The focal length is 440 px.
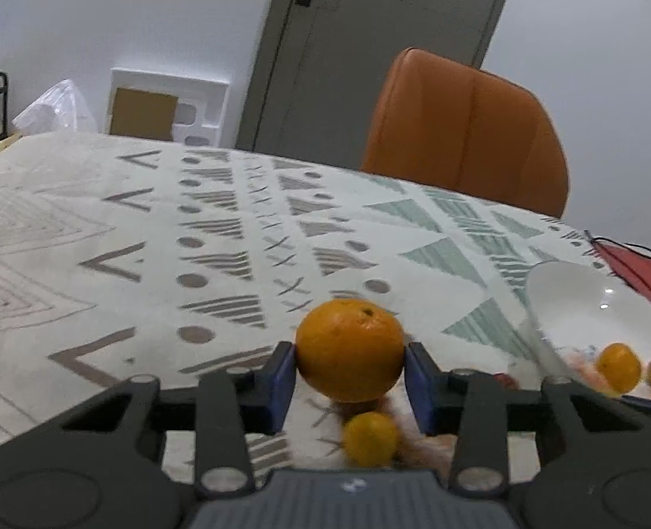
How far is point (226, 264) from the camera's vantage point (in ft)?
0.91

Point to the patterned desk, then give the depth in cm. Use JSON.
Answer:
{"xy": [65, 233], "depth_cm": 25.6}

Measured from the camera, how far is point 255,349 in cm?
21.8

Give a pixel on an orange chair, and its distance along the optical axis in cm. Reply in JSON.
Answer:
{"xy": [466, 131], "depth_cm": 76.1}

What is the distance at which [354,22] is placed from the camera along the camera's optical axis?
143.2cm

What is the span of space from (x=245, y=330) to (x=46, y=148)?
296 millimetres

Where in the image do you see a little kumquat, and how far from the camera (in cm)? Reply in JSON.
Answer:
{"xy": [371, 438], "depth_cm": 17.9}

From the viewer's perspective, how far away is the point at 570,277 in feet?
1.10

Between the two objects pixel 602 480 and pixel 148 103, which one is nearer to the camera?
pixel 602 480

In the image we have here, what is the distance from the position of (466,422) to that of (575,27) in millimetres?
1495

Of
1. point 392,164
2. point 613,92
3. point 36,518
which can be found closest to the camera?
point 36,518

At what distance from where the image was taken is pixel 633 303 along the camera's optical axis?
33.3 cm

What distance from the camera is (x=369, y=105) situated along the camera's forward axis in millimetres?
1635

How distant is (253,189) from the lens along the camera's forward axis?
0.38 m

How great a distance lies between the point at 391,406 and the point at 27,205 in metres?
0.29

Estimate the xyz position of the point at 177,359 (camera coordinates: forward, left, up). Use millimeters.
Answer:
(199, 72, -46)

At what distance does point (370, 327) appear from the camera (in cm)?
14.5

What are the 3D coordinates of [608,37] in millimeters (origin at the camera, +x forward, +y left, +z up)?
(952, -827, 668)

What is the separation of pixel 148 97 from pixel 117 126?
0.16 meters

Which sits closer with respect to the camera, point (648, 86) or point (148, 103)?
point (648, 86)
